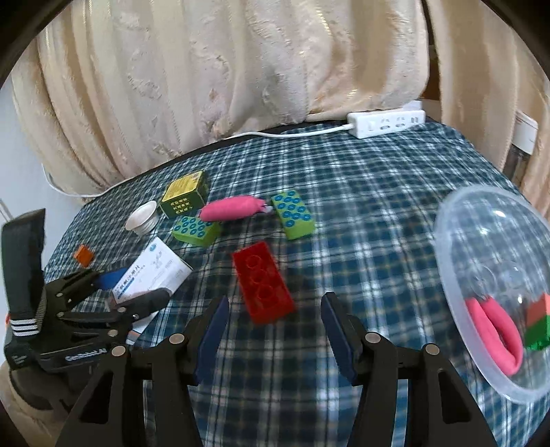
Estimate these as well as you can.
Prompt: How far would I have to move to get from the spot at pixel [394, 82] to the spot at pixel [223, 254] in a straight line, in cm?
Response: 37.4 centimetres.

Prompt: How far would I have to move to get from the spot at pixel [329, 154] to the spot at pixel [189, 118] in a straight line, in cm?
Response: 33.9 centimetres.

Prompt: How far would I have to move to get from the spot at pixel [318, 236] to the spot at pixel [158, 204] in a straight line, in cm?
Response: 29.4 centimetres.

Prompt: Estimate how far from the lens the spot at pixel [394, 82] is. Measure in cm.
Response: 23.4 centimetres.

Prompt: How much distance separates the camera from the spot at pixel [223, 254], in cm?
Response: 21.3 centimetres.

